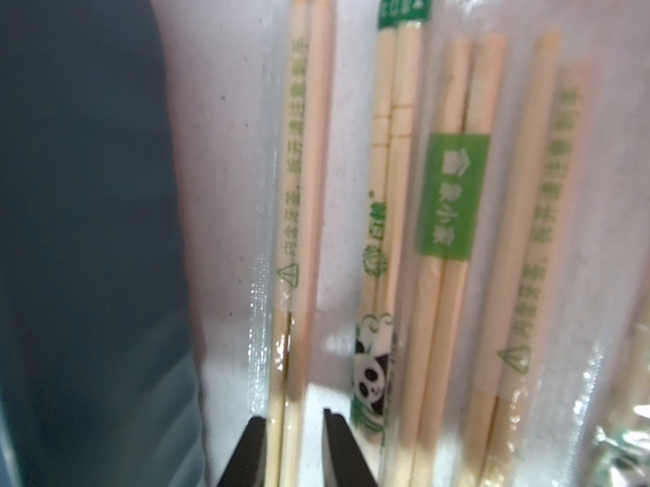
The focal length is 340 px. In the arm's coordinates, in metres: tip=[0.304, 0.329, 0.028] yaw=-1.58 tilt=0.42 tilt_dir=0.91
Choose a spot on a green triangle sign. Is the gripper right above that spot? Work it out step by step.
Green triangle sign: at (514, 355)
Spot straight below the gripper: (315, 406)
Error right in the image ≈ 0.052 m
Error up in the image ≈ 0.026 m
Image right, in the arm's axes = (cos(yaw), sin(yaw)) = (cos(-1.58), sin(-1.58)) = (-0.009, -1.000)
Image up, in the arm's axes = (-sin(yaw), cos(yaw)) = (1.000, -0.009)
Move = error right * image right + error up * image up = 0.052 * (-0.009, -1.000) + 0.026 * (1.000, -0.009) = (0.026, -0.052) m
Goal = tip + move = (0.304, 0.329) + (0.026, -0.052) = (0.330, 0.277) m
Distance to move = sqrt(0.026^2 + (-0.052)^2) = 0.058 m
Lined up (within 0.02 m)? 0.058 >= 0.02, so no
